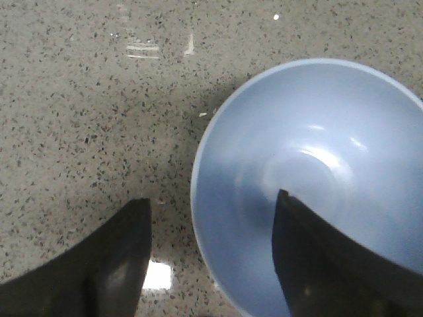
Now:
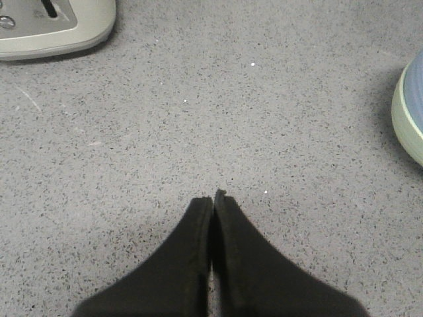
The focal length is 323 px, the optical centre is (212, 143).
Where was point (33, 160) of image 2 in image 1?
[87, 102]
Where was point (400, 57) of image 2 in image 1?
out of view
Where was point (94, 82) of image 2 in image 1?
out of view
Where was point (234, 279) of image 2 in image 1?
on the gripper
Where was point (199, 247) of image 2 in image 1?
on the gripper
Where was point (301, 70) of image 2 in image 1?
out of view
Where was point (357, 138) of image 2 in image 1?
out of view
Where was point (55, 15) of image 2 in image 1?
out of view
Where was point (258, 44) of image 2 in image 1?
out of view
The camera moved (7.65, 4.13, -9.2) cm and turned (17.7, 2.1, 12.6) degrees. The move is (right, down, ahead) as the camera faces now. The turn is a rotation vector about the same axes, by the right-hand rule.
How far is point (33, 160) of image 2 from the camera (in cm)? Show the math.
Match in image 1: (87, 102)
Lens distortion: small
With the camera's turn undone = (87, 102) rotated by (-17.7, -2.1, -12.6) degrees = (75, 233)
Shift in y = 233 − 160 = 73 px
Pixels from centre = 233 − 143 = 90 px
Depth = (focal length × move down − pixels from centre × move ahead) / shift = (323 × 4.13 − 90 × (-9.2)) / 73 = (1333.99 − (-828)) / 73 = 2161.99 / 73 = 29.6 cm
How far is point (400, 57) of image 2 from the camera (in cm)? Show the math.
Match in image 1: out of view, so can't triangulate
Depth by eye ≈ 36.3 cm
